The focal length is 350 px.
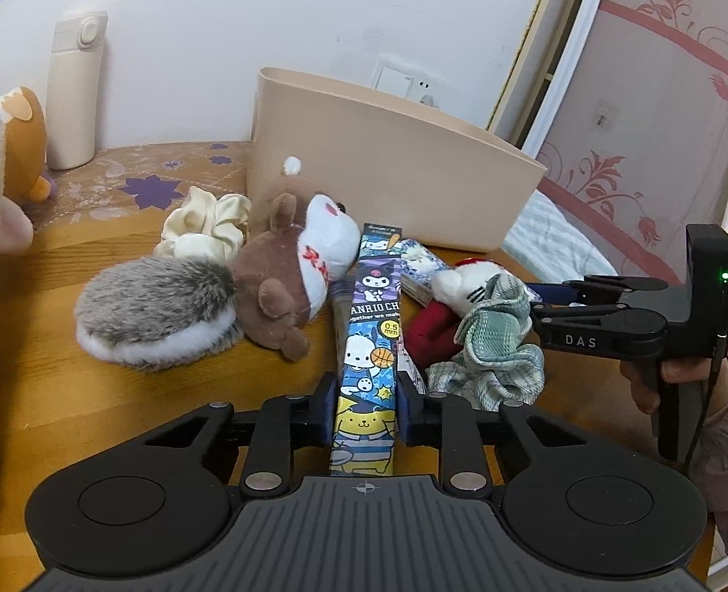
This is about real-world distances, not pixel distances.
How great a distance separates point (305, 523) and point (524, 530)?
3.7cm

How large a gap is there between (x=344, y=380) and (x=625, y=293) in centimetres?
22.5

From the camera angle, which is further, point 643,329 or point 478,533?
point 643,329

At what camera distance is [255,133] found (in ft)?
0.79

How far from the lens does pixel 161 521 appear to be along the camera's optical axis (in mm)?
44

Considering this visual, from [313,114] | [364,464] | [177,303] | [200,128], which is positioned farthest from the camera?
[200,128]

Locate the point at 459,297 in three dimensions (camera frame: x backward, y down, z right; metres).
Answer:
(-0.209, 0.001, 0.059)

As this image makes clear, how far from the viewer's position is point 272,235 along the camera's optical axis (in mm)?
164

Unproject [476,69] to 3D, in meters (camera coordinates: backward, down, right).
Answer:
(-0.599, -0.481, 0.238)

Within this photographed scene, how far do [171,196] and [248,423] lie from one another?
263 mm

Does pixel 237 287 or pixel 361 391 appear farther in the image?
pixel 237 287

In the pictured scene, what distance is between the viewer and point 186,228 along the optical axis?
194 mm

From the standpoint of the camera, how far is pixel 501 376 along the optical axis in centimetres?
15.9

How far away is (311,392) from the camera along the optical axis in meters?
0.17

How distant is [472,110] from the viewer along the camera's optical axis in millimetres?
680

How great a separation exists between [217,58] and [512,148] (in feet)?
1.27

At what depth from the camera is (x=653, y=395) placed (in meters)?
0.17

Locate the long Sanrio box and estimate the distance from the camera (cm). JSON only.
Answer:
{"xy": [370, 346], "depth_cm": 14.3}
